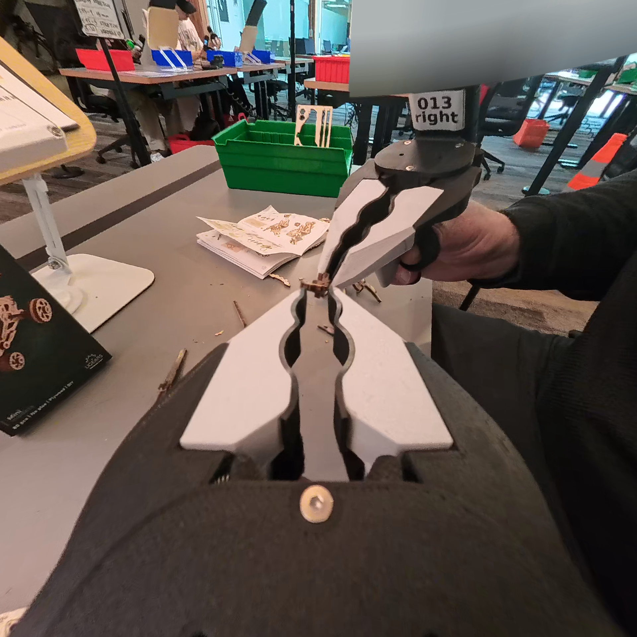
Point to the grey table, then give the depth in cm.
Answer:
(165,262), 42.2 cm

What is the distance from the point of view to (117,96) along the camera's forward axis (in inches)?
77.43

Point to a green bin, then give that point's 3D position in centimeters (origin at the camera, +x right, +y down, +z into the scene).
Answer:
[282, 162], at (-7.6, -33.4, 57.1)

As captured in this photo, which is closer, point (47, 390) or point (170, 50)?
point (47, 390)

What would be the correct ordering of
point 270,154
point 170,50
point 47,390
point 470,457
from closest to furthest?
1. point 470,457
2. point 47,390
3. point 270,154
4. point 170,50

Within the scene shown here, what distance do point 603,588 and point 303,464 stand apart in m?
0.219

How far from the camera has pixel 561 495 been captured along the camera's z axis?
0.716 feet

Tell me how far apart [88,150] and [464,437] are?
45.5 centimetres

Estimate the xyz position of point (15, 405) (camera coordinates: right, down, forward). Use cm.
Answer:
(-25.4, 7.3, 22.4)

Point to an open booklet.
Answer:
[262,238]

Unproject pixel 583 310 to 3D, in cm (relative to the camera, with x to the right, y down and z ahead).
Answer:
(141.7, -4.5, 143.1)

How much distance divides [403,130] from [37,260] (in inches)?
186.33

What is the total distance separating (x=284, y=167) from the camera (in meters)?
0.580

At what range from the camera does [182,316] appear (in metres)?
0.342

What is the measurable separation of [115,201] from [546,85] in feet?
19.120

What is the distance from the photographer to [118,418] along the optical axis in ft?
0.817

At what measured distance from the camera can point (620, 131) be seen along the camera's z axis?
237.4 centimetres

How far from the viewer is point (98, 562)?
0.045m

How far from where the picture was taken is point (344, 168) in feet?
1.850

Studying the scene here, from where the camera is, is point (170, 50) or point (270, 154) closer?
point (270, 154)
